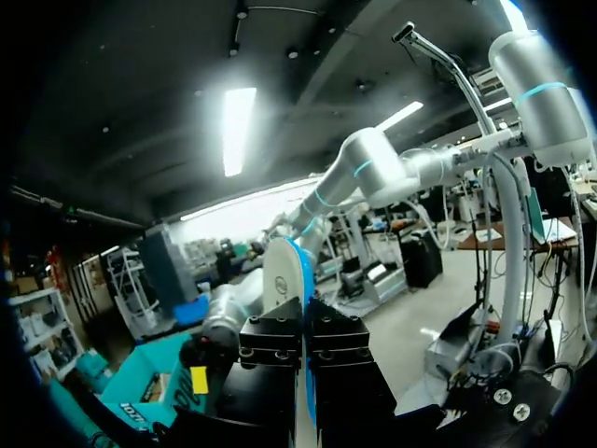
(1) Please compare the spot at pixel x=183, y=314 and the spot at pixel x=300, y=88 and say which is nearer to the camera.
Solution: spot at pixel x=183, y=314
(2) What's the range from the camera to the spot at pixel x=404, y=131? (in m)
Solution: 4.21
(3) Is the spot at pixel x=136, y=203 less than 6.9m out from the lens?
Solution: Yes.
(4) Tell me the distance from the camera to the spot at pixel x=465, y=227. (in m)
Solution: 2.56
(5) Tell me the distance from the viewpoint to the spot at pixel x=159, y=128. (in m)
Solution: 1.74
